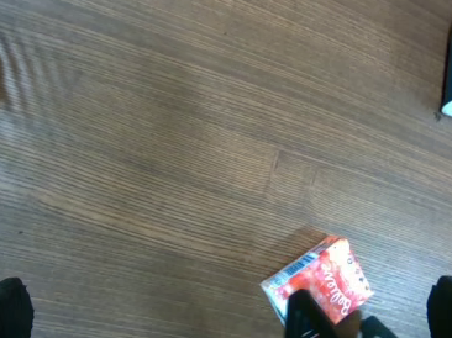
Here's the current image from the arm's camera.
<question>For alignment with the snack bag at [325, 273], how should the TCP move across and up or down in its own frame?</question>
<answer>right by 0.073 meters / down by 0.148 meters</answer>
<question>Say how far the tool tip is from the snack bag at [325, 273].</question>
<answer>approximately 0.238 meters</answer>
